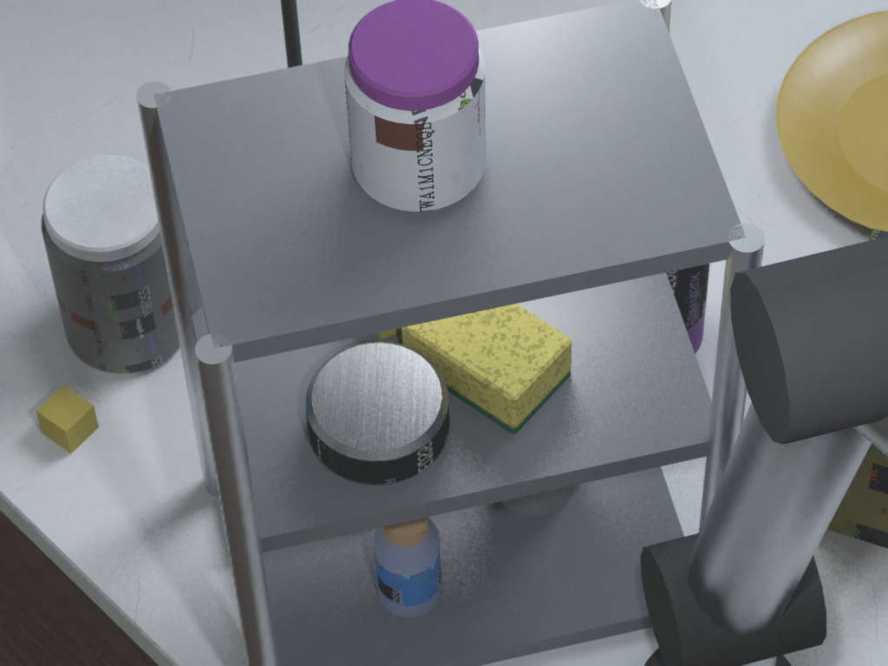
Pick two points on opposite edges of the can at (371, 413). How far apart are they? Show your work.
True span: about 8.4 cm
Edges: (306, 416), (448, 410)
Span in the image = sqrt((448 - 306)^2 + (416 - 410)^2) = 142 px
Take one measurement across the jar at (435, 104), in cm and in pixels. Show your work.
True span: about 7.3 cm
Edges: (346, 106), (485, 104)
Span in the image = sqrt((485 - 346)^2 + (106 - 104)^2) = 139 px
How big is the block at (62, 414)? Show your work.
True span: about 3.7 cm
Edges: (48, 400), (86, 438)
Span in the image = sqrt((86 - 48)^2 + (438 - 400)^2) = 54 px
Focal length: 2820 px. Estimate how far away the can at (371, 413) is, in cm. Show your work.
Distance = focal length * true span / span in the image = 2820 * 8.4 / 142 = 166.8 cm
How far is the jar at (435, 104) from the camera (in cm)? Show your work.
Distance = focal length * true span / span in the image = 2820 * 7.3 / 139 = 148.1 cm
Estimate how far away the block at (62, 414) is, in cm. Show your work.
Distance = focal length * true span / span in the image = 2820 * 3.7 / 54 = 193.2 cm
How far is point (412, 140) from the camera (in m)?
1.481
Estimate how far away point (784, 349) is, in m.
1.258
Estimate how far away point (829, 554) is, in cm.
188.9
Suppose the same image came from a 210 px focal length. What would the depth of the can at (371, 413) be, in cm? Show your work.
Distance = focal length * true span / span in the image = 210 * 8.4 / 142 = 12.4 cm
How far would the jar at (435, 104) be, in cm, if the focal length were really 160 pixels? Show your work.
Distance = focal length * true span / span in the image = 160 * 7.3 / 139 = 8.4 cm
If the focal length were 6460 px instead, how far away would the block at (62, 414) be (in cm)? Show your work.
Distance = focal length * true span / span in the image = 6460 * 3.7 / 54 = 442.6 cm
